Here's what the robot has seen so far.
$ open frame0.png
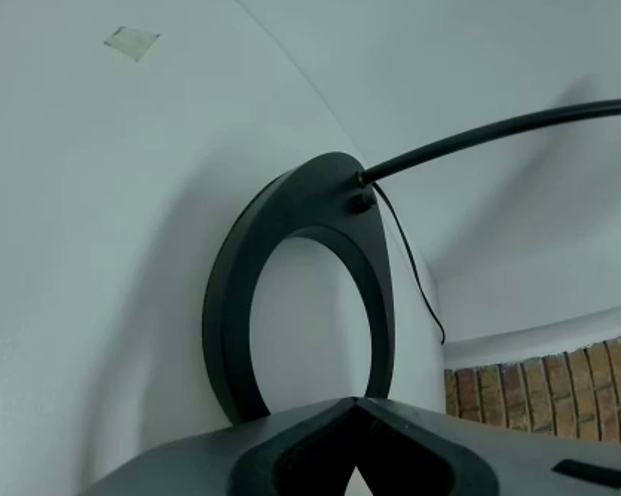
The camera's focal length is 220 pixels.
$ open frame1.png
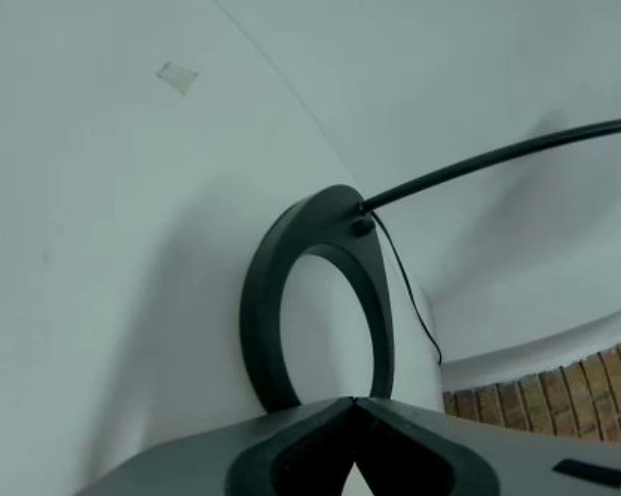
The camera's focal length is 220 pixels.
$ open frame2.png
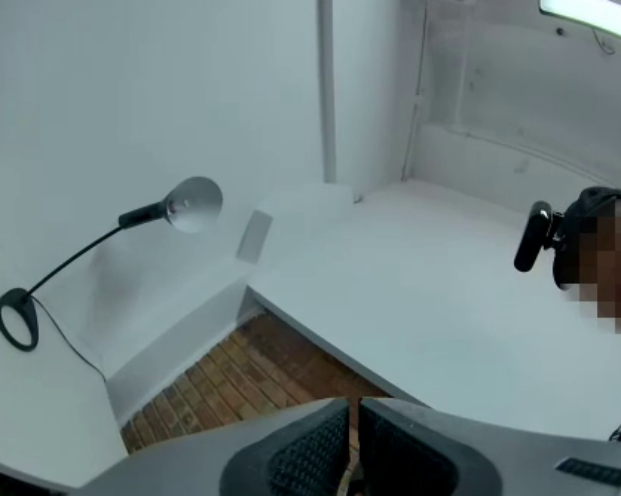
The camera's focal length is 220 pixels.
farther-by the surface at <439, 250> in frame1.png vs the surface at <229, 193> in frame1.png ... 0.22 metres
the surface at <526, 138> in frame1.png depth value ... 0.20 metres
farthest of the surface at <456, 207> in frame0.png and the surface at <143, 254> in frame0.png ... the surface at <456, 207> in frame0.png
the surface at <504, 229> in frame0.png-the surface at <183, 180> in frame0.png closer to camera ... the surface at <183, 180> in frame0.png
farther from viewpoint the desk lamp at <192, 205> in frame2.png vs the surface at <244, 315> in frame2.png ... the surface at <244, 315> in frame2.png
